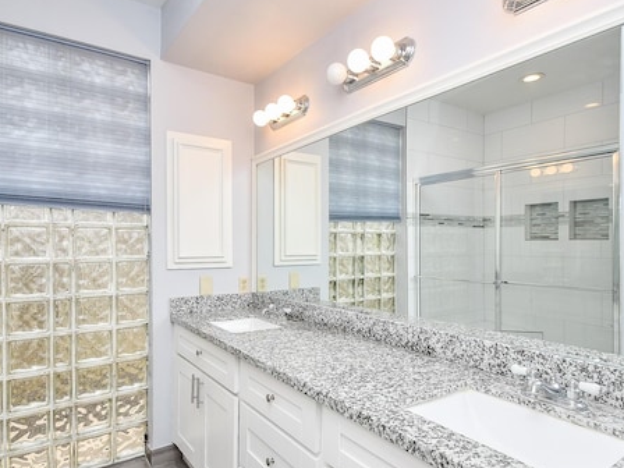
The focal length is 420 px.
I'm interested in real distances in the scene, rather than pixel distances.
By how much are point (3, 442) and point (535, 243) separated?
2.49 m

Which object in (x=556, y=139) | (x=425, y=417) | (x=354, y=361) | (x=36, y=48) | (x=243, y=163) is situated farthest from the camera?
(x=243, y=163)

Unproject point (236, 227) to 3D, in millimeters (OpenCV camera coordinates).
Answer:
(-477, -37, 2677)

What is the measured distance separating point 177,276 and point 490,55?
1.94 m

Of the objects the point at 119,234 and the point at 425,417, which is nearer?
the point at 425,417

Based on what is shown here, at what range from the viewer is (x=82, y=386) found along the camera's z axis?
7.29 ft

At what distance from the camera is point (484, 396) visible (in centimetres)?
116

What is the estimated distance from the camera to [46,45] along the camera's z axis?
2.15 meters

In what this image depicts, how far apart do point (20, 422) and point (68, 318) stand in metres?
0.53

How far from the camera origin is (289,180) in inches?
98.2

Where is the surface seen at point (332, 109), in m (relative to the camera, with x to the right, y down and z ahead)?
(0.10, -0.62, 2.10)

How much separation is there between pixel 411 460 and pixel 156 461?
1953mm

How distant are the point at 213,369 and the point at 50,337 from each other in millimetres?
891

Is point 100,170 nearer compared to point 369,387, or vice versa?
point 369,387

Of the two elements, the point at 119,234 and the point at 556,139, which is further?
the point at 119,234

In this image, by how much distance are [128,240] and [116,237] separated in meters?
0.07

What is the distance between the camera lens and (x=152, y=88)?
2416 mm

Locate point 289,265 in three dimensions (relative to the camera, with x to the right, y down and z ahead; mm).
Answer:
(-132, 188, 2483)

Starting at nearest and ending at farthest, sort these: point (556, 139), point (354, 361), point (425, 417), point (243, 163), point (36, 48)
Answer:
point (425, 417) → point (556, 139) → point (354, 361) → point (36, 48) → point (243, 163)

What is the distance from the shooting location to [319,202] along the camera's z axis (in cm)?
230

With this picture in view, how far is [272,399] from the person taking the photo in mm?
1430

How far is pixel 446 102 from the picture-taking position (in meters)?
1.53

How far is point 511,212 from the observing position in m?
1.41
